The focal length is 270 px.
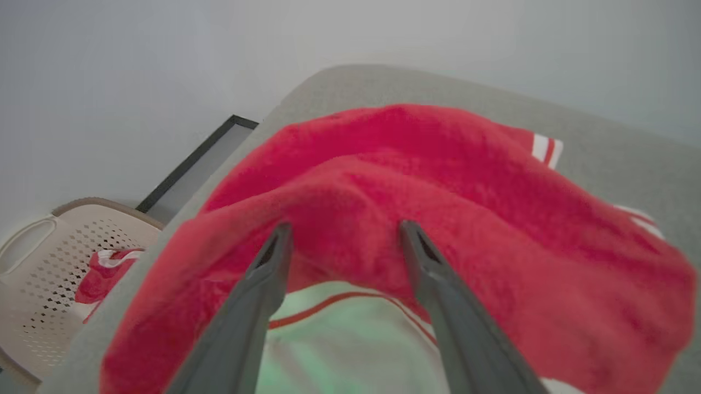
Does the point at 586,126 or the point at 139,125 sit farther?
the point at 139,125

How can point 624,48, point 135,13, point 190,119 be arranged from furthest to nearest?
point 190,119
point 135,13
point 624,48

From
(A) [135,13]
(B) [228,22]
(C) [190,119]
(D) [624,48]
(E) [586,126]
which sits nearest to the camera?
(E) [586,126]

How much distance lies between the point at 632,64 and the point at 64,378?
0.613 m

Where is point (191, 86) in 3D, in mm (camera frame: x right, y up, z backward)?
(-362, 238, -609)

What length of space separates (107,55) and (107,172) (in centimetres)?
21.4

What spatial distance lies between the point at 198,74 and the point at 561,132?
690 millimetres

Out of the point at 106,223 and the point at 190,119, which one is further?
the point at 190,119

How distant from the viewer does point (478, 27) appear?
363mm

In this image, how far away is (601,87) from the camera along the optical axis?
1.167 ft

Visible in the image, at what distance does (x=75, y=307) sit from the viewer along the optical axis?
46.7cm

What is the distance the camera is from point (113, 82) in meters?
0.450

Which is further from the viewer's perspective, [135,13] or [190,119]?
[190,119]

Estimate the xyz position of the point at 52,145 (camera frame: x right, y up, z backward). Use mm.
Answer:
(-468, 70, -398)

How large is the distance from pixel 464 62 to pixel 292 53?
32.2 centimetres

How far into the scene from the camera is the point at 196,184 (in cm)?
71.3

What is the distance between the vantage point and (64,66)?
375mm

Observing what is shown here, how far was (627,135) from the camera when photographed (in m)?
0.248

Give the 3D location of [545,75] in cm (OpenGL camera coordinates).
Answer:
(28.2, 16.5, -37.4)

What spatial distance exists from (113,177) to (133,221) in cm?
13.2

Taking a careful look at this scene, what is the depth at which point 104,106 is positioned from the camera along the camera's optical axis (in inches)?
17.86

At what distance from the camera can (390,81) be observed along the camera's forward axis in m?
0.321

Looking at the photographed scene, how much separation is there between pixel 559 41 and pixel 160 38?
66.1cm
